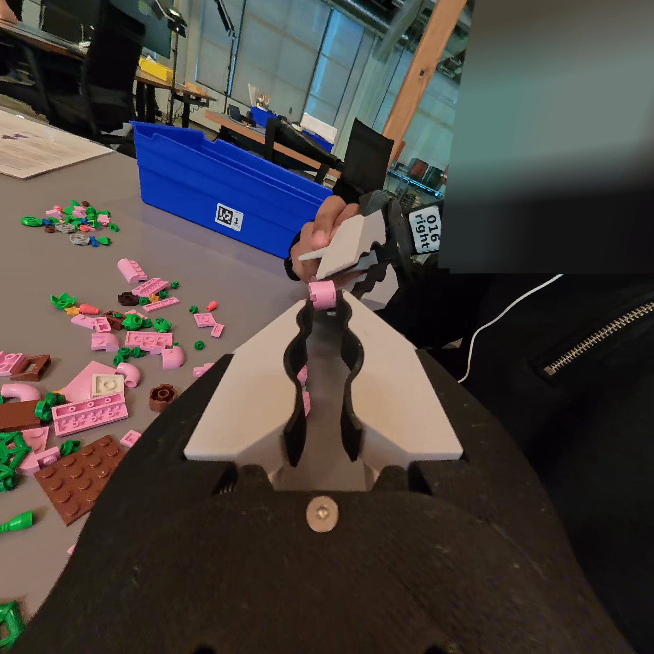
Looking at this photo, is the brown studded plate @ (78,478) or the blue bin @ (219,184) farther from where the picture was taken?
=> the blue bin
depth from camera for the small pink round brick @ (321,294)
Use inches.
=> approximately 5.6 inches
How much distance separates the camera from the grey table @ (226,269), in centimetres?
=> approximately 36.4 centimetres
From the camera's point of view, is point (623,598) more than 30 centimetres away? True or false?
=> false
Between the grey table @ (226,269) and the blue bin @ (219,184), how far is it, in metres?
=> approximately 0.133 metres
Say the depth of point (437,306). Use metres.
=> approximately 0.414 metres
